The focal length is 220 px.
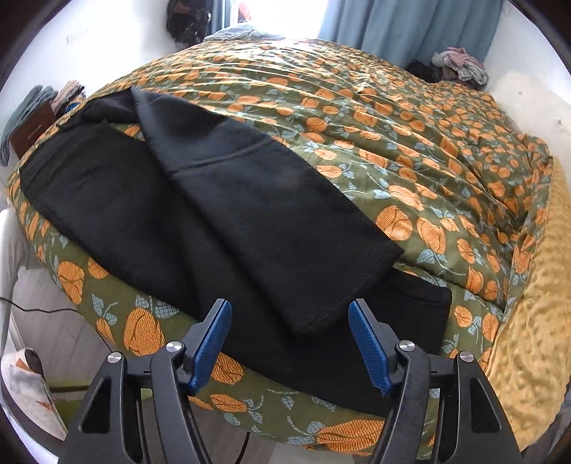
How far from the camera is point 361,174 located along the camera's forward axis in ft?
0.852

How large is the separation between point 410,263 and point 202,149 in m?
0.277

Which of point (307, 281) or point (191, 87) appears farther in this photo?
point (191, 87)

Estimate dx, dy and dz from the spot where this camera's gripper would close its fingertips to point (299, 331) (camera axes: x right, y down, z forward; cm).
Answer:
(0.6, 2.4, 1.7)

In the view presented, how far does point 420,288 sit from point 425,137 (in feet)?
1.299

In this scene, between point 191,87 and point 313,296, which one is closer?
point 313,296

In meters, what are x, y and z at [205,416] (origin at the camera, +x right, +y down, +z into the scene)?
(-0.228, 0.469, 0.435)

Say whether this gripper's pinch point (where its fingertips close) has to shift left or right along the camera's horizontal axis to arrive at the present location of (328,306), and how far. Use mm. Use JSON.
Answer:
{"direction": "right", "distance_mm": 29}

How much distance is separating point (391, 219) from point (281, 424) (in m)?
0.229

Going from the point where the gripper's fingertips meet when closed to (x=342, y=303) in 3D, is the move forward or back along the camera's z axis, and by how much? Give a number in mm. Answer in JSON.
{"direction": "forward", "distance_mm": 31}

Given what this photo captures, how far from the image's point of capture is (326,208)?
0.705 feet

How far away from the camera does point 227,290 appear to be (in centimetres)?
15.6

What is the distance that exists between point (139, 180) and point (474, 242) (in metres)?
0.446

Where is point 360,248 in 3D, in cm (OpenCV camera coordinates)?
(6.4, 0.3, 19.1)

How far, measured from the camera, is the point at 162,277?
0.523 ft

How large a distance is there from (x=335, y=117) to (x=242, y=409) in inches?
17.57

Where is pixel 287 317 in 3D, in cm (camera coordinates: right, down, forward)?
(-0.1, 5.1, 15.0)

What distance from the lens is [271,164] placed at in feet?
0.805

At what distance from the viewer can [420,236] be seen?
213 mm

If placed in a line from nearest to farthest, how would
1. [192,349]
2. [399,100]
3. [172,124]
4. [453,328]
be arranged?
1. [192,349]
2. [453,328]
3. [172,124]
4. [399,100]

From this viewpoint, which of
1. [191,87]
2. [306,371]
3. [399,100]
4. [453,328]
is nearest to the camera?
[306,371]

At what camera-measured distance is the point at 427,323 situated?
15.6 centimetres

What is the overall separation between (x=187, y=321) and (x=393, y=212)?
235 millimetres

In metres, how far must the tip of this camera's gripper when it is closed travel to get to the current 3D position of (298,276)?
0.043

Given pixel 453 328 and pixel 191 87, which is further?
pixel 191 87

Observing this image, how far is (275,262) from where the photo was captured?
0.568ft

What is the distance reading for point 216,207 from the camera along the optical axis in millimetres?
192
